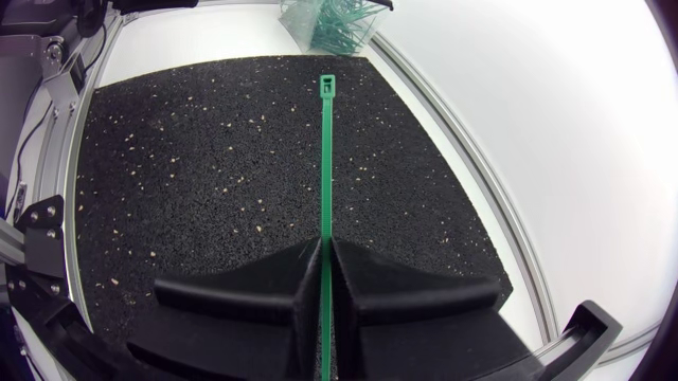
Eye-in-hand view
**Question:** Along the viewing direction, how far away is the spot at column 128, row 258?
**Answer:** 17.8 cm

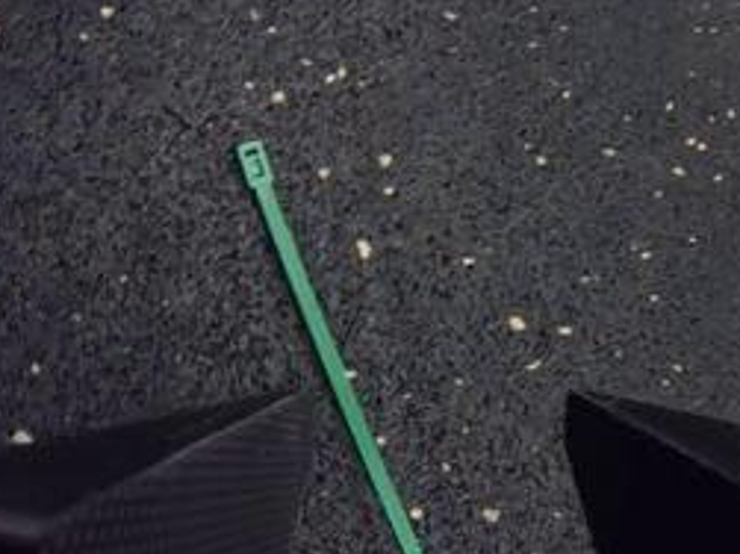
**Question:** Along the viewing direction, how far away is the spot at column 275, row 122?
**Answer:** 22.0 cm

